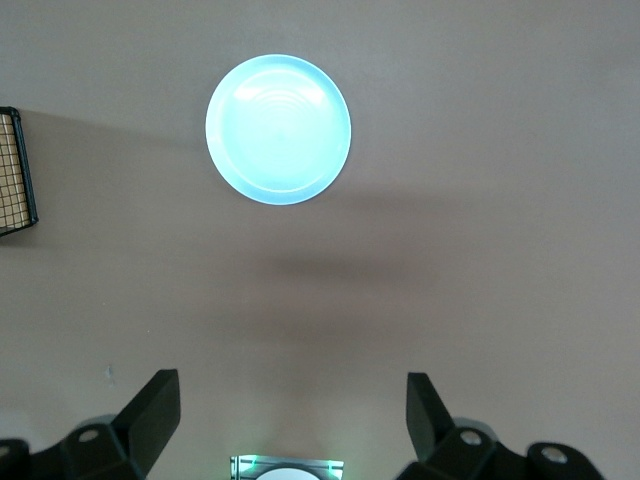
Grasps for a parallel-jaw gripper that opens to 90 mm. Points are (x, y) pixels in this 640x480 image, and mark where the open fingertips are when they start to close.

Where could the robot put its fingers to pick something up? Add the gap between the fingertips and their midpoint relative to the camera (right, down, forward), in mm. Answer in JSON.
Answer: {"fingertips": [[290, 181], [296, 209]], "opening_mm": 40, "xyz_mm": [-40, -63, 527]}

